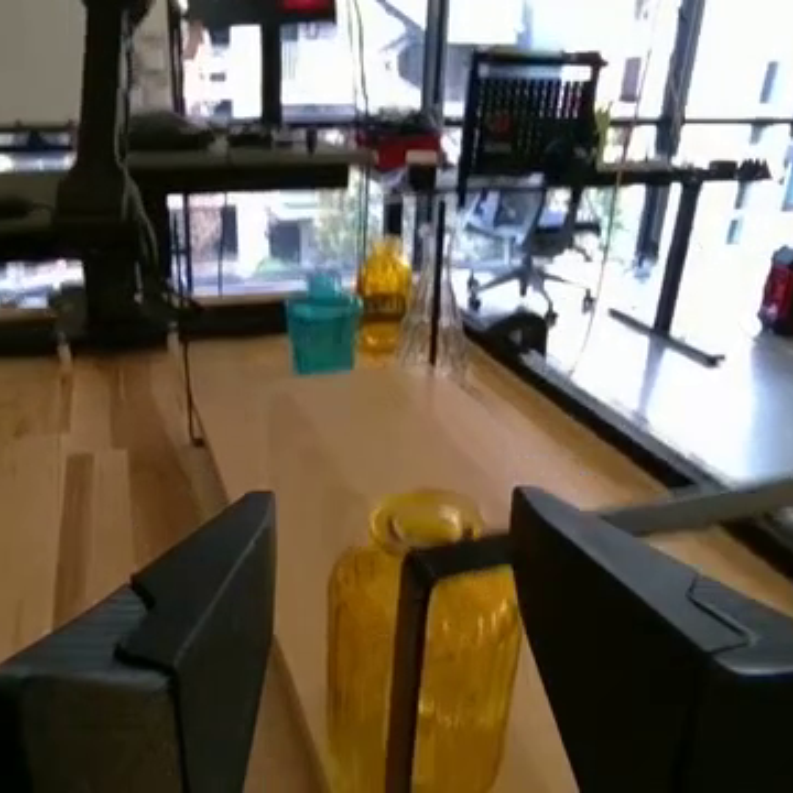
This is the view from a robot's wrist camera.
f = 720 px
Tell me the distance from the viewpoint to the yellow vase seen at (430, 516). Give it in meters. Answer: 0.225
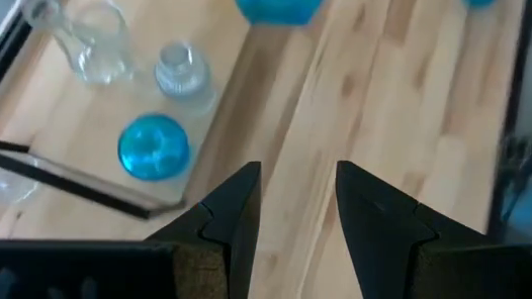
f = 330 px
Tell me the distance from the viewpoint to the rounder blue vase seen at (153, 140). Give it in meters. Answer: 0.324
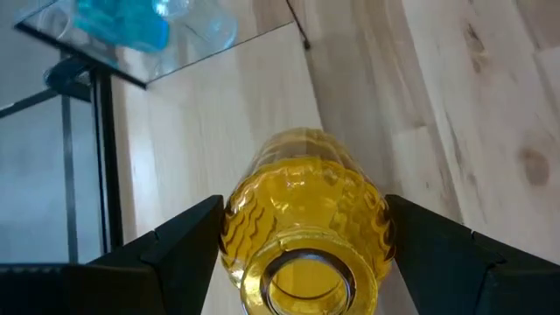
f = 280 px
Tell me the distance from the viewpoint to the yellow vase. Give it in meters. Answer: 0.082
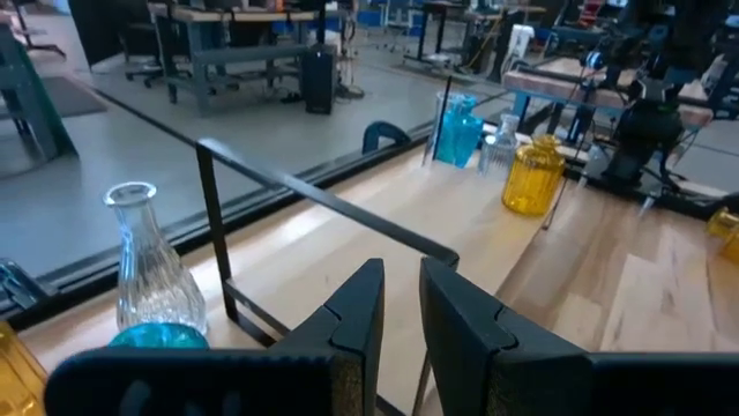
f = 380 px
Tell me the distance from the viewpoint to the yellow vase seen at (21, 371). Give it in meters. Answer: 0.231
